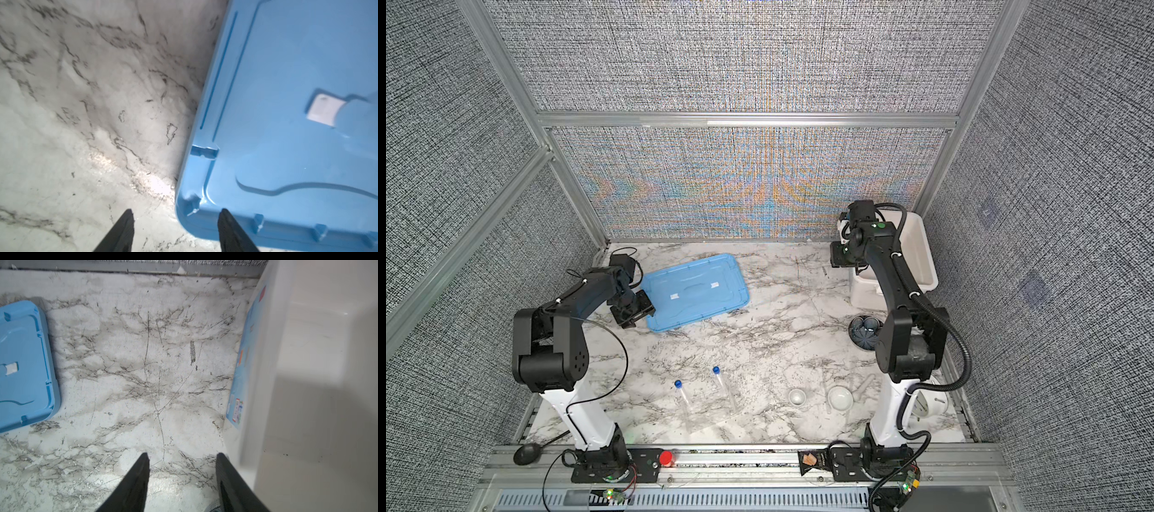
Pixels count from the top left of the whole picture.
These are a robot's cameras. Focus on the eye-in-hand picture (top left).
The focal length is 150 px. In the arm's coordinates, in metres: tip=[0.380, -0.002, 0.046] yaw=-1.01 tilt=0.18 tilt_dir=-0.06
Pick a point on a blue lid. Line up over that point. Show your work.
Blue lid: pixel (294, 108)
Going straight down, the gripper lands at: (168, 178)
Gap right in the image ~ 0.094 m
Gap up in the image ~ 0.056 m
Image right, in the arm's axes = (cos(yaw), sin(yaw)) = (cos(-1.01), sin(-1.01)) = (0.532, -0.847)
Image up, in the arm's axes = (-sin(yaw), cos(yaw)) = (0.847, 0.532)
Move = gap right * image right + gap up * image up = 0.094 * (0.532, -0.847) + 0.056 * (0.847, 0.532) = (0.097, -0.050) m
Goal = tip + move = (0.380, -0.002) + (0.097, -0.050) = (0.477, -0.052) m
Length of the move = sqrt(0.097**2 + (-0.050)**2) = 0.109 m
Lined up to begin with (within 0.02 m)? 0.109 >= 0.02, so no
